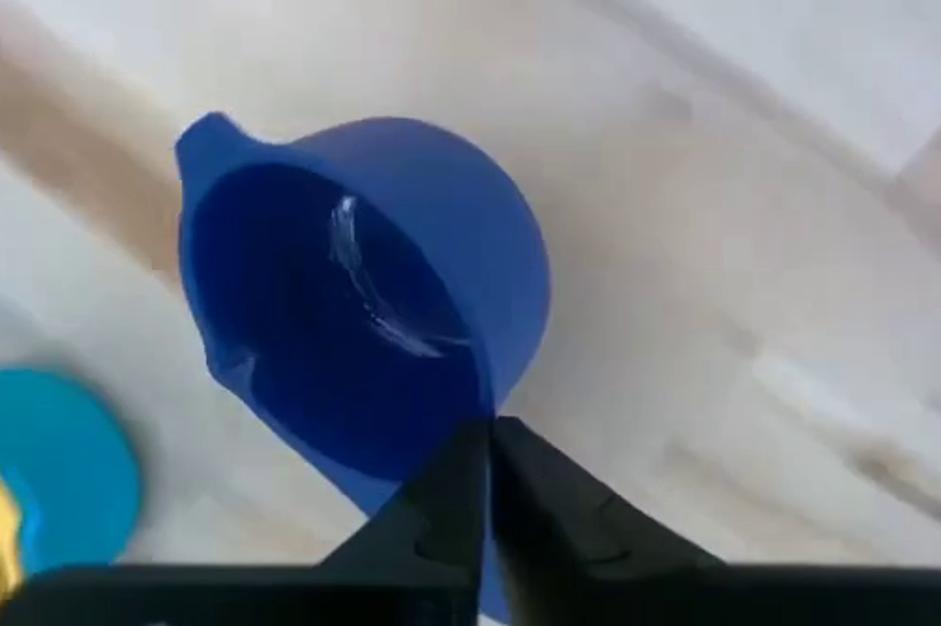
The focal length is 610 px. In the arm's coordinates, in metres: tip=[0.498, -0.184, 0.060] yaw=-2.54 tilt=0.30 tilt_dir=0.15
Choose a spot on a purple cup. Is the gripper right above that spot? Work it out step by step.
Purple cup: pixel (357, 298)
Spot straight below the gripper: (529, 362)
Offset right in the image ≈ -0.044 m
Offset up in the image ≈ 0.018 m
Image right, in the arm's axes = (cos(yaw), sin(yaw)) = (cos(-2.54), sin(-2.54)) = (-0.824, -0.566)
Image up, in the arm's axes = (-sin(yaw), cos(yaw)) = (0.566, -0.824)
Move = offset right * image right + offset up * image up = -0.044 * (-0.824, -0.566) + 0.018 * (0.566, -0.824) = (0.046, 0.010) m
Goal = tip + move = (0.498, -0.184) + (0.046, 0.010) = (0.544, -0.174) m
Length of the move = sqrt(0.046^2 + 0.010^2) = 0.047 m
Lined up (within 0.02 m)? 0.047 >= 0.02, so no
